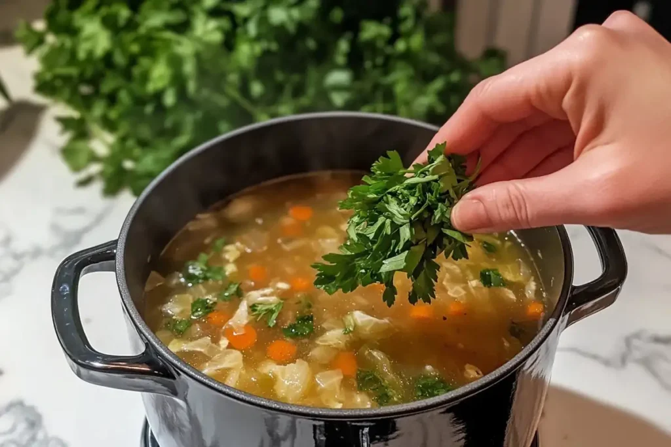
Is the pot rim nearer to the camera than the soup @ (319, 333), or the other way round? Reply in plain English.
It's the pot rim.
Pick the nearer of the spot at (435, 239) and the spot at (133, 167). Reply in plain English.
The nearer one is the spot at (435, 239).
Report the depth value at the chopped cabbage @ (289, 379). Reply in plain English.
Roughly 57.0 cm from the viewpoint.
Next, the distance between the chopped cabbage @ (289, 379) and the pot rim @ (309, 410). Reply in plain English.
Close to 9.7 cm.
